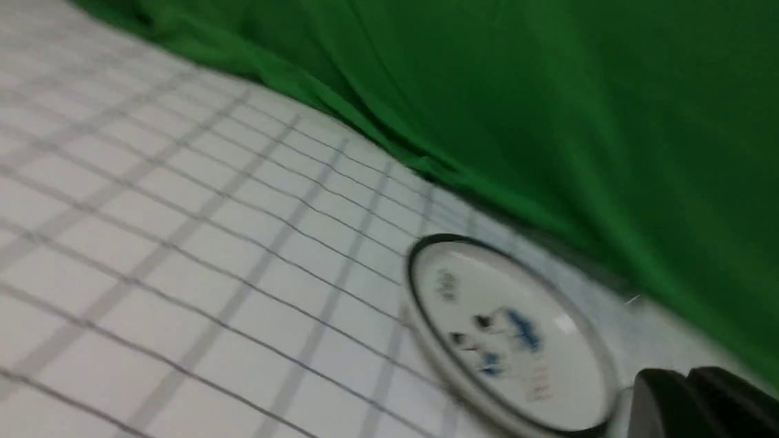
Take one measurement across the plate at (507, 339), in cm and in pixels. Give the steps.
Real size ≈ 17.2 cm
Opposite edges: (408, 255), (605, 425)
Size in the image = √((605 − 408)² + (425 − 255)²) = 260 px
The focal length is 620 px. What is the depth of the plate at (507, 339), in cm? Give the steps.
Depth = focal length × real size ÷ size in the image = 620 × 17.2 ÷ 260 = 41.0 cm
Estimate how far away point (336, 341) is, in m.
0.352
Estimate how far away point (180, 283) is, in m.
0.325
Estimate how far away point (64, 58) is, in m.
0.476
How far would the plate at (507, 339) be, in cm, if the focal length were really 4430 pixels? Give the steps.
Depth = focal length × real size ÷ size in the image = 4430 × 17.2 ÷ 260 = 293.1 cm
